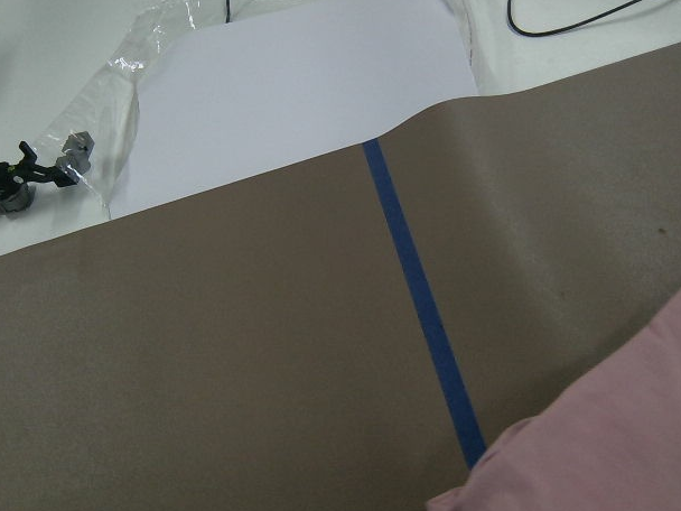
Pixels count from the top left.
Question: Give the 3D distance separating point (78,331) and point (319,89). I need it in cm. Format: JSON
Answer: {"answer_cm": 31.3}

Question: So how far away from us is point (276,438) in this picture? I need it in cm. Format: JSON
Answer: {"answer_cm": 24.3}

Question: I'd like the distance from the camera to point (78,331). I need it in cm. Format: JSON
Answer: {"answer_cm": 30.1}

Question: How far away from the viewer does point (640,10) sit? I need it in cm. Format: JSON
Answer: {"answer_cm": 48.7}

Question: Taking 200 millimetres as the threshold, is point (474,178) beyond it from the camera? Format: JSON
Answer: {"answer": true}

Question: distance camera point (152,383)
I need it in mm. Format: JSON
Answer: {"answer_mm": 273}

